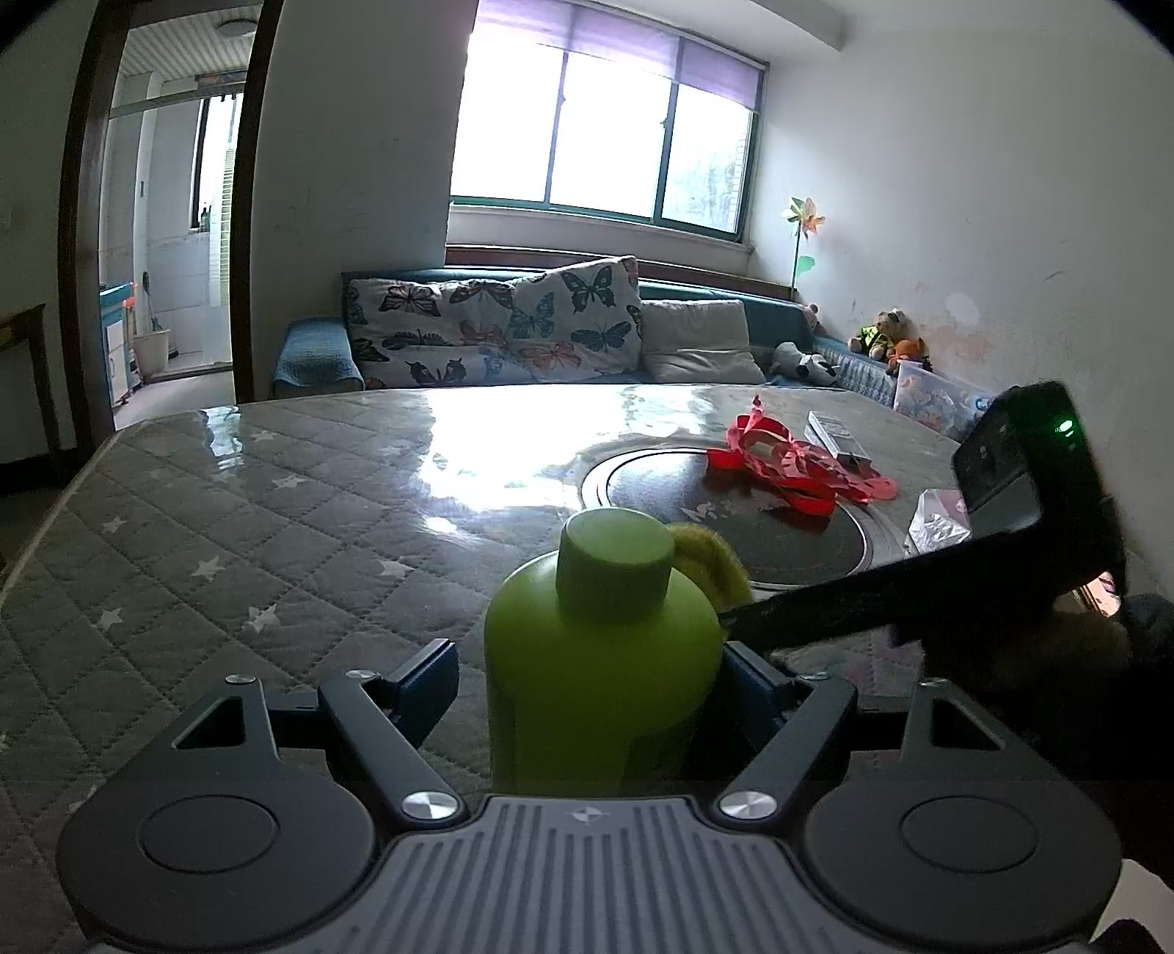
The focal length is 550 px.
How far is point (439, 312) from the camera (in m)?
1.684
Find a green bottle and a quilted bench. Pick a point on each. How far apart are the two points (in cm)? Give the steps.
Green bottle: at (602, 661), depth ≈ 10.6 cm
Quilted bench: at (257, 514), depth ≈ 33.0 cm
Difference across the image ≈ 23.3 cm
Depth difference = 33.0 - 10.6 = 22.4 cm
Straight-line distance = √(difference across the image² + depth difference²) = √(23.3² + 22.4²) = 32.3 cm
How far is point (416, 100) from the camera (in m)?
1.470
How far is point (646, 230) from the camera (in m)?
2.719
